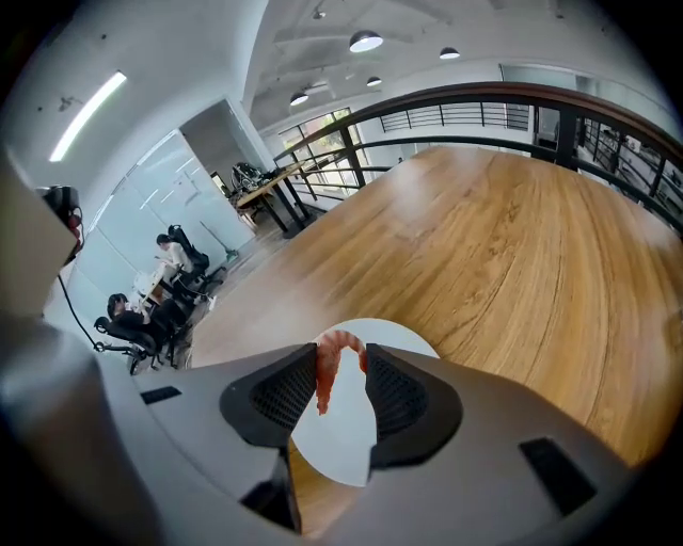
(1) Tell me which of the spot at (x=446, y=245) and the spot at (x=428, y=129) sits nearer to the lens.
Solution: The spot at (x=446, y=245).
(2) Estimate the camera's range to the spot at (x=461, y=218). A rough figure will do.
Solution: 19 cm.
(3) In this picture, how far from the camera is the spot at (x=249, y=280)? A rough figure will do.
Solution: 32 cm.
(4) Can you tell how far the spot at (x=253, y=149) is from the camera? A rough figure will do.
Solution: 203 cm.
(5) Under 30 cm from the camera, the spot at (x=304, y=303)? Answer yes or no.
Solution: Yes.
